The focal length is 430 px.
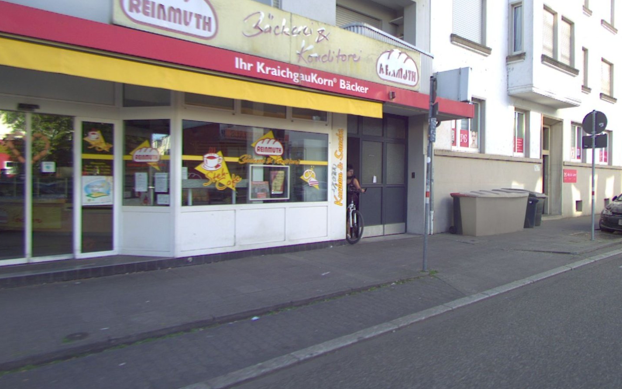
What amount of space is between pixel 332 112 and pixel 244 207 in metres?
2.74

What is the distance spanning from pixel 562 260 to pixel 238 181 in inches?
246

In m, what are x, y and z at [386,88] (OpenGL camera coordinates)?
(1.47, 1.99, -8.32)

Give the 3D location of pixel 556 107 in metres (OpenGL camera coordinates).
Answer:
(9.13, 3.10, -15.55)

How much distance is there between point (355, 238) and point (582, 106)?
44.1 ft

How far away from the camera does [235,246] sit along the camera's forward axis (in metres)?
7.78

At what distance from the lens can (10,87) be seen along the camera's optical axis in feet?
21.0

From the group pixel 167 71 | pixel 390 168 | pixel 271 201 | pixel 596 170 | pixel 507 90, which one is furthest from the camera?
pixel 596 170

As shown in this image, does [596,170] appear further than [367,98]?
Yes

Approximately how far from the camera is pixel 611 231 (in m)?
11.6

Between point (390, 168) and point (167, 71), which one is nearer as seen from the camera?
point (167, 71)

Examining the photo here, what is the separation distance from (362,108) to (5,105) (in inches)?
219

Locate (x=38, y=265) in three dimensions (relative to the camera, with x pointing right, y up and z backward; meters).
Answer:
(-3.79, -0.95, -6.30)

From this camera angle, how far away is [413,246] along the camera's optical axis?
9.06 meters

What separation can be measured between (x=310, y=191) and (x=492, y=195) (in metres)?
5.69

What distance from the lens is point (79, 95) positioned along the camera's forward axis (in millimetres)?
6923

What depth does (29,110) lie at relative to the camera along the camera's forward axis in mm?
6587

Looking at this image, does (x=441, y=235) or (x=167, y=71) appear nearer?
(x=167, y=71)

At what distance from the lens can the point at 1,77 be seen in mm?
6335

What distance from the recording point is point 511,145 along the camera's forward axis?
44.7 ft

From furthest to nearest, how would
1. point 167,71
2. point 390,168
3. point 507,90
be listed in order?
point 507,90
point 390,168
point 167,71

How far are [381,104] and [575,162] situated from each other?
11202mm

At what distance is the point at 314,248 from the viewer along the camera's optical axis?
865cm
